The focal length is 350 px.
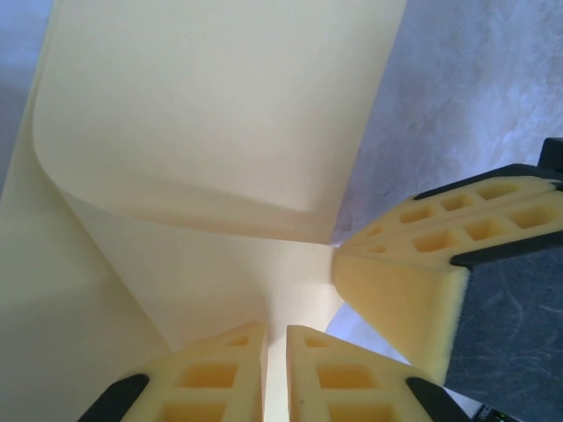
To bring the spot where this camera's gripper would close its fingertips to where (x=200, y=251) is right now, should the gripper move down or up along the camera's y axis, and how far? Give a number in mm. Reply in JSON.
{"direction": "up", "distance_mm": 24}

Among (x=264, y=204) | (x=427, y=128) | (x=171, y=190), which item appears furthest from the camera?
(x=427, y=128)

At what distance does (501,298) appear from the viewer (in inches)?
2.76

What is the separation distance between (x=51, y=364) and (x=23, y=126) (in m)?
0.050

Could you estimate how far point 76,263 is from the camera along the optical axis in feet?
0.241

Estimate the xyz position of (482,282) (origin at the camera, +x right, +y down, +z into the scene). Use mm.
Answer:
(42, 14, 70)

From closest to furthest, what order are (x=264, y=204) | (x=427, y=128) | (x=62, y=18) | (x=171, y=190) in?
(x=62, y=18) → (x=171, y=190) → (x=264, y=204) → (x=427, y=128)

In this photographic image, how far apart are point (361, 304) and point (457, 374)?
0.029 metres

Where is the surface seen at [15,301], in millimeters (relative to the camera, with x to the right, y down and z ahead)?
(-51, 17, 68)

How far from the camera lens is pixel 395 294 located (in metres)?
0.086

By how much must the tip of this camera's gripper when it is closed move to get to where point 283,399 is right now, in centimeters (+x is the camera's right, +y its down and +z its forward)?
(0.2, 3.6, 3.6)

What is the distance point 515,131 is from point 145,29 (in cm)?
26.7

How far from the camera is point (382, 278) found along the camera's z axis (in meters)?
0.089

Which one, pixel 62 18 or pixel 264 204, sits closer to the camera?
pixel 62 18

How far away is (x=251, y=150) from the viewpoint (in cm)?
9.8

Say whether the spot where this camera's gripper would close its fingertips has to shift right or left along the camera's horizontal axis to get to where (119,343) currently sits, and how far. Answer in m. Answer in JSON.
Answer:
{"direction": "left", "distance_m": 0.039}

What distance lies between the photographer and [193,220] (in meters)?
0.090

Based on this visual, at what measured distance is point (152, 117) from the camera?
78 mm

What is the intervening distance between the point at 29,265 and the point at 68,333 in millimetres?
18

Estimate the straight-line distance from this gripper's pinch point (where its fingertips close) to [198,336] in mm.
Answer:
23

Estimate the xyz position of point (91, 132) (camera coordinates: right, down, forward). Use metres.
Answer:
(-0.038, -0.017, 0.070)

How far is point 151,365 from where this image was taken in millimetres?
67

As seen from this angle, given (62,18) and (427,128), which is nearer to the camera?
(62,18)

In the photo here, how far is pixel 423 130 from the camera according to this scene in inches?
6.29

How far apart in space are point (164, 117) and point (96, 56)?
1.8cm

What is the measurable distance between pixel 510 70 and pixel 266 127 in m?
0.204
